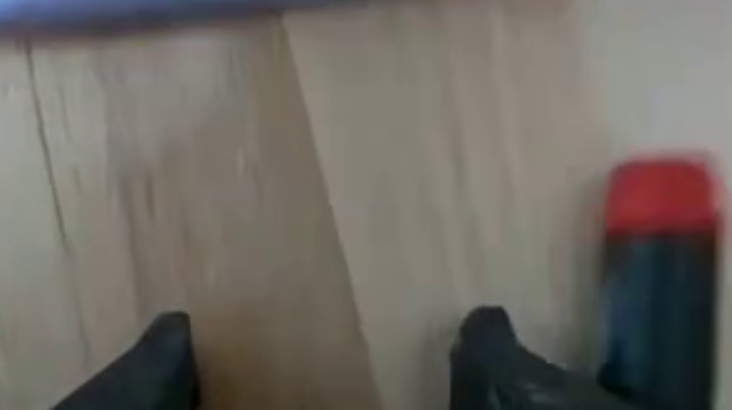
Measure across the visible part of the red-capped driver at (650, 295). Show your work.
Physical size ≈ 1.4 cm
Edge pixels: (603, 294), (716, 298)
Size in the image = √((716 − 603)² + (298 − 294)²) = 113 px
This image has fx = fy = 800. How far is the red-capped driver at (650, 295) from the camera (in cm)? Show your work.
Distance = focal length × physical size ÷ size in the image = 800 × 1.4 ÷ 113 = 9.9 cm
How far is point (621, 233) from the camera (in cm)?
10.6
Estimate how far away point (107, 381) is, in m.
0.084
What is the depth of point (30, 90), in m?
0.117
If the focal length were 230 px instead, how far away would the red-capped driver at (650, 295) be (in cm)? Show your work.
Distance = focal length × physical size ÷ size in the image = 230 × 1.4 ÷ 113 = 2.8 cm
